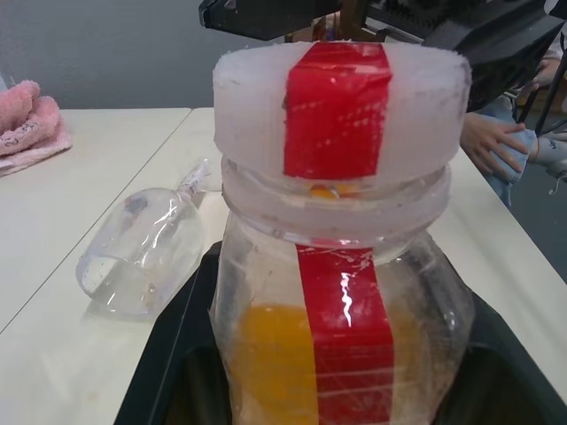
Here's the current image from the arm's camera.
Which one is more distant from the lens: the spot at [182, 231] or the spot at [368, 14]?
The spot at [182, 231].

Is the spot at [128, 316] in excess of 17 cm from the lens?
Yes.

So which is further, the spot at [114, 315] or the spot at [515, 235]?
The spot at [515, 235].

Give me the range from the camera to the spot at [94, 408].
20.2 cm.

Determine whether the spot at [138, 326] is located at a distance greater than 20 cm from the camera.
Yes.

